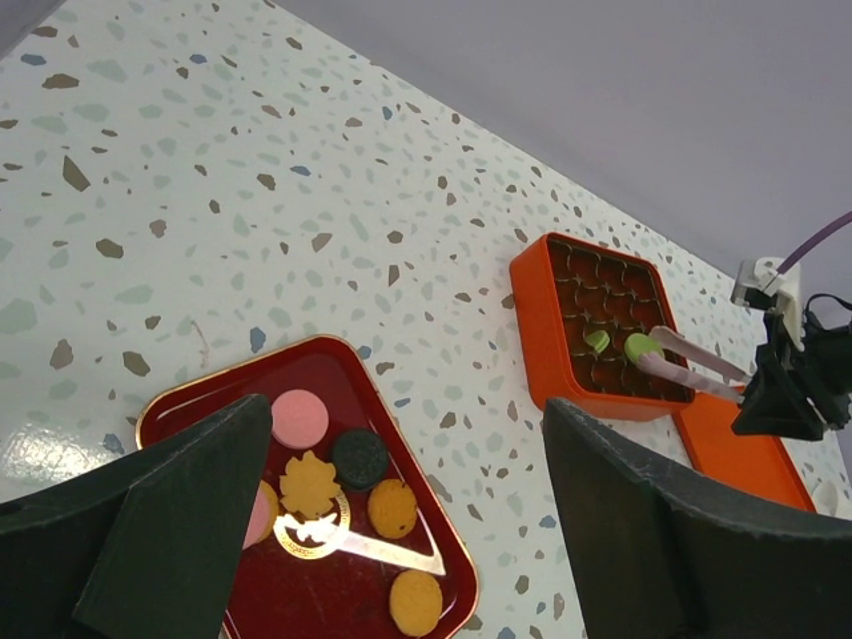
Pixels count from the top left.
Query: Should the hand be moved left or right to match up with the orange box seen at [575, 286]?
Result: right
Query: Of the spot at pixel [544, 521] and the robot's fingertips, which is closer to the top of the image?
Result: the robot's fingertips
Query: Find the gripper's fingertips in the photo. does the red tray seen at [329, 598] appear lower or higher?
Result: lower
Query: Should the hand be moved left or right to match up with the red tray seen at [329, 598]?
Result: left
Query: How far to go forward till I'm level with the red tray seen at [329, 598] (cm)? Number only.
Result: 1.3
